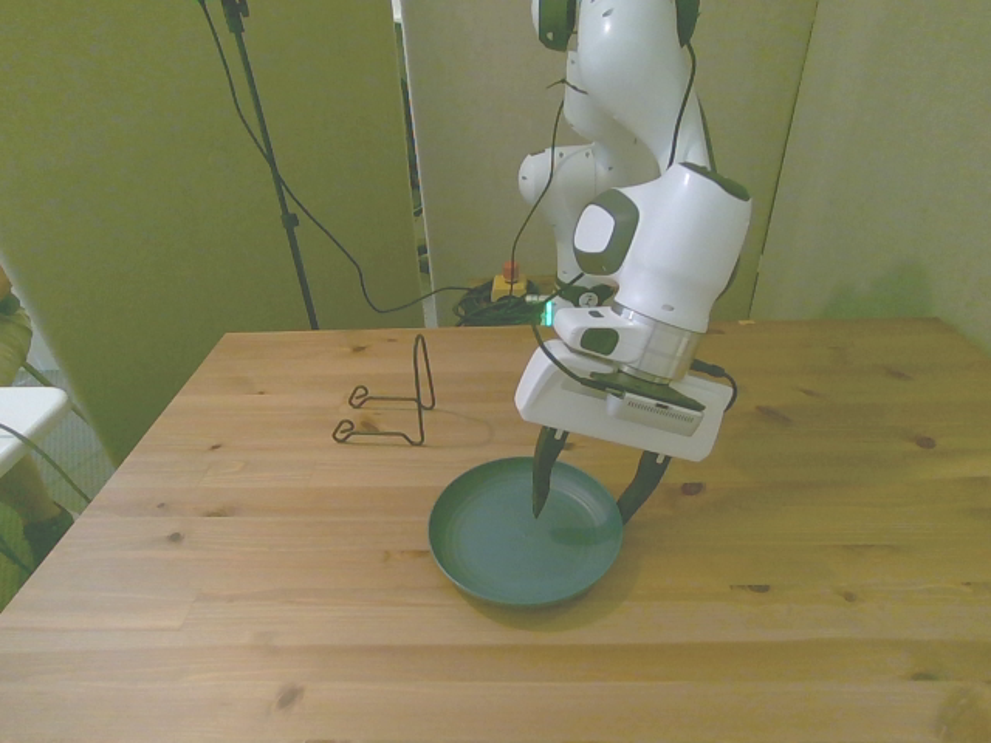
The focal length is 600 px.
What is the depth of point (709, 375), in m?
0.57
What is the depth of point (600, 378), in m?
0.54
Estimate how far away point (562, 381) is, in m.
0.54
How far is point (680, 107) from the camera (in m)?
0.64
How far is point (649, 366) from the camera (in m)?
0.51
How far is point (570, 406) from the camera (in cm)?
54.5
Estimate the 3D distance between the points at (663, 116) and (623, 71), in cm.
6.5
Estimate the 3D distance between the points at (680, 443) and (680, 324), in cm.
13.0
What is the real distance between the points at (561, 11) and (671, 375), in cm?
49.7
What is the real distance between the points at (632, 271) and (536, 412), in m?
0.15
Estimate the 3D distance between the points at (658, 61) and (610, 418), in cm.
37.2
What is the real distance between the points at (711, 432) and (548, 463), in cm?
15.7
